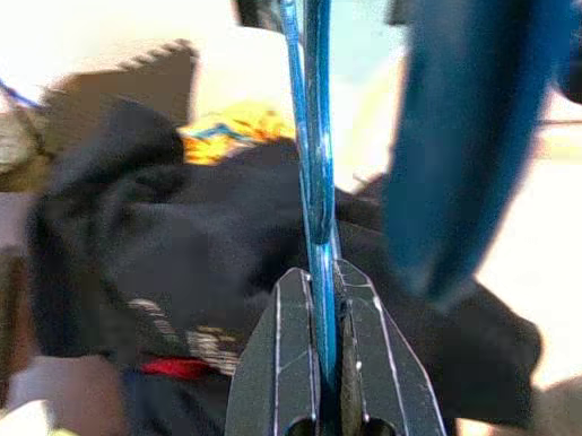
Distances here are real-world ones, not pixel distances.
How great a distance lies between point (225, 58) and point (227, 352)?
729mm

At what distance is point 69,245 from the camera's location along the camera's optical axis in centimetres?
36.8

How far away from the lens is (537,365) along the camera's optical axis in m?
0.375

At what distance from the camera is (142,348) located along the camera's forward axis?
0.356 meters

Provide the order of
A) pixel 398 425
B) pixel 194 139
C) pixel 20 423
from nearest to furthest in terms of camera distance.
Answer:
1. pixel 398 425
2. pixel 20 423
3. pixel 194 139

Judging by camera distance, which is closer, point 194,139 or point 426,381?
point 426,381

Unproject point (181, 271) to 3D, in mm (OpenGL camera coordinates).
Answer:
(-76, -37, -318)

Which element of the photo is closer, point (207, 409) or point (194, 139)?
point (207, 409)

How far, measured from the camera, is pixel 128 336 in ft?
1.159

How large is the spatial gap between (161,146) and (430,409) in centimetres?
36.8

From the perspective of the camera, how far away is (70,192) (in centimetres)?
36.5

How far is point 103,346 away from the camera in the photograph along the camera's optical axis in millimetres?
360

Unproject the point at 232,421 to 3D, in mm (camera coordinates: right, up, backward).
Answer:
(-9, -30, -67)

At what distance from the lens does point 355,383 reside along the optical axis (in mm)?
71

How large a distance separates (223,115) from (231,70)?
0.298 feet

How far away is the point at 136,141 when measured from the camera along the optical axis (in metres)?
0.383

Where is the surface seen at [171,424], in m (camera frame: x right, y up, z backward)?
(-0.091, -0.156, -0.346)

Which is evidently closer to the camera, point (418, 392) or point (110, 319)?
point (418, 392)

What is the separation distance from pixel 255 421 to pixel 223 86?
35.80 inches

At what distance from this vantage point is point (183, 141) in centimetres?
41.9

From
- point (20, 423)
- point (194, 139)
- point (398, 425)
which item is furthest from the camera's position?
point (194, 139)

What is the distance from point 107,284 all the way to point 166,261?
59 millimetres

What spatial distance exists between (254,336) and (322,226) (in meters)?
0.024
